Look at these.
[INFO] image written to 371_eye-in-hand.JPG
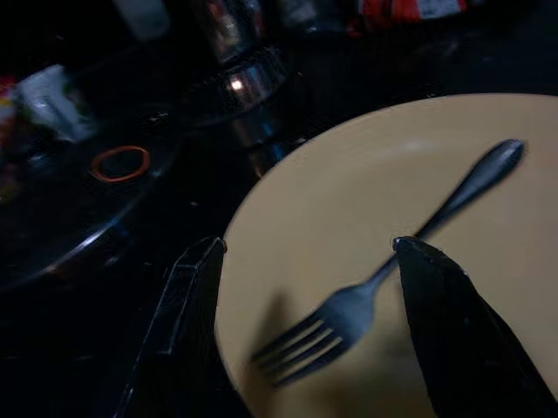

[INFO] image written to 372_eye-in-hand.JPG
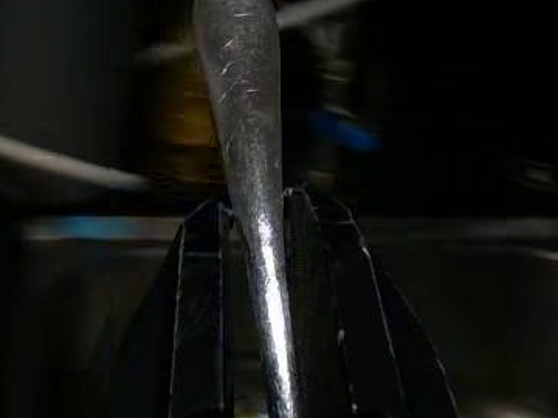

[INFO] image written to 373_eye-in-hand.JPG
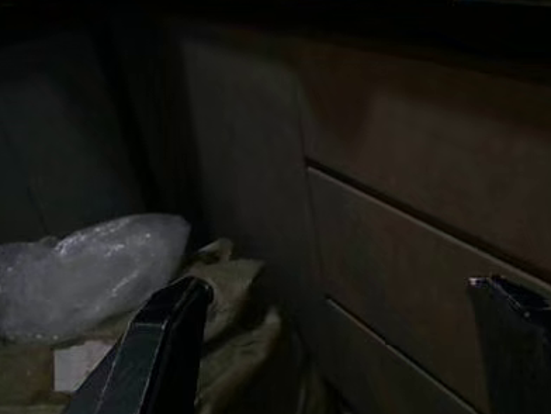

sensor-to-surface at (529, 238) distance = 50 centimetres
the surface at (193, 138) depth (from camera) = 116 centimetres
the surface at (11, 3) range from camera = 101 centimetres
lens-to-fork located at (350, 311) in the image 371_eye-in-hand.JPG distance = 16 centimetres
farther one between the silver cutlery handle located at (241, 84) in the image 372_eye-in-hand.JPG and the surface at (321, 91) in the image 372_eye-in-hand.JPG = The surface at (321, 91) in the image 372_eye-in-hand.JPG
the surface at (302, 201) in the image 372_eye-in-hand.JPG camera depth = 11 centimetres
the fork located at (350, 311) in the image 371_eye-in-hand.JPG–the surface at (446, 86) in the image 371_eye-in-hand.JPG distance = 20 centimetres
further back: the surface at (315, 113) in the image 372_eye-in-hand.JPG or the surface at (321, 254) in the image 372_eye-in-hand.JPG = The surface at (315, 113) in the image 372_eye-in-hand.JPG
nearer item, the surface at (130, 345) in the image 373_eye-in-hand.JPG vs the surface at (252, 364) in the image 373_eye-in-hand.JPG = The surface at (130, 345) in the image 373_eye-in-hand.JPG
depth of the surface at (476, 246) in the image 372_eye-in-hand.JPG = 57 centimetres
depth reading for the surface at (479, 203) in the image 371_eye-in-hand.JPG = 18 centimetres
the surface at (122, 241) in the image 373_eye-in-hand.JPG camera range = 98 centimetres
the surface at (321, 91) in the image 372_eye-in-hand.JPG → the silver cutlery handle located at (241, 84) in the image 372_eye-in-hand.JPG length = 43 centimetres
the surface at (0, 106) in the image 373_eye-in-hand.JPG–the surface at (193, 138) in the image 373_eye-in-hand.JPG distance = 35 centimetres
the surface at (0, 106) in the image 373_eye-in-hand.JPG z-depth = 106 centimetres
